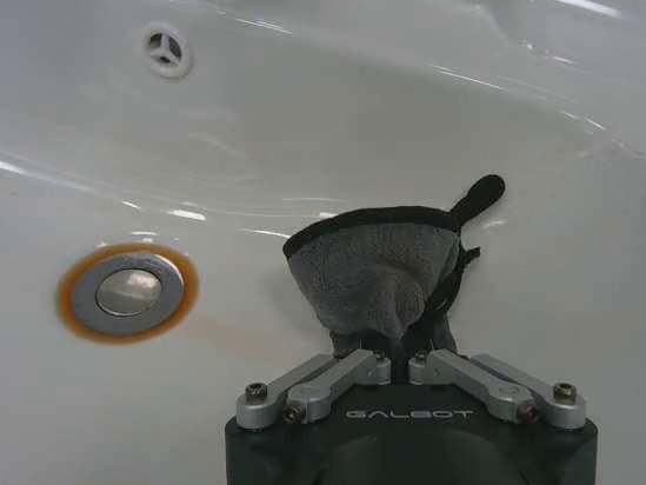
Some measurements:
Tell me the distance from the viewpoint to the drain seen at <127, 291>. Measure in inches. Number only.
10.2

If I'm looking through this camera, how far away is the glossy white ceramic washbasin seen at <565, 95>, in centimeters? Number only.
24.8

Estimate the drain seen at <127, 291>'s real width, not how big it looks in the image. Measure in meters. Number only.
0.059

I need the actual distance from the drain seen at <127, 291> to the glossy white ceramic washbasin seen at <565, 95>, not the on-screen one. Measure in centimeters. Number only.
26.5

